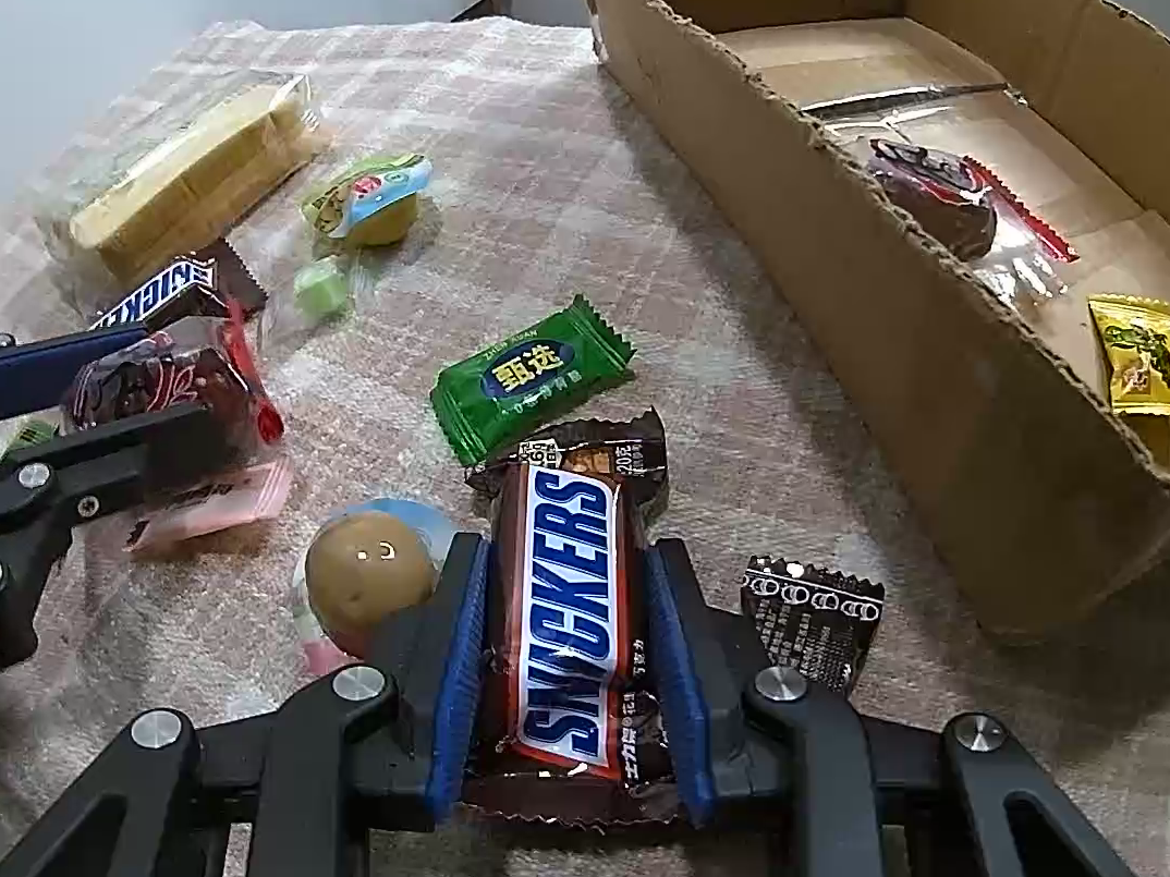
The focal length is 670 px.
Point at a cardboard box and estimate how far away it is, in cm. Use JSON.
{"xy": [884, 307], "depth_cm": 10.4}
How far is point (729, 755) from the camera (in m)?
0.068
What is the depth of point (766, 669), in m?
0.077
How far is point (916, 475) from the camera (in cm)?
11.6
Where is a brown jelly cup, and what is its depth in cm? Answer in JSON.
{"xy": [366, 560], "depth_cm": 11.8}
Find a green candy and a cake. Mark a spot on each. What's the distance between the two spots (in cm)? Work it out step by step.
Green candy: at (529, 378), depth ≈ 15.1 cm
Cake: at (154, 394), depth ≈ 13.3 cm
Gap across the image ≈ 8.6 cm
Depth gap = 15.1 - 13.3 = 1.8 cm
Straight-line distance = √(gap across the image² + depth gap²) = √(8.6² + 1.8²) = 8.8 cm
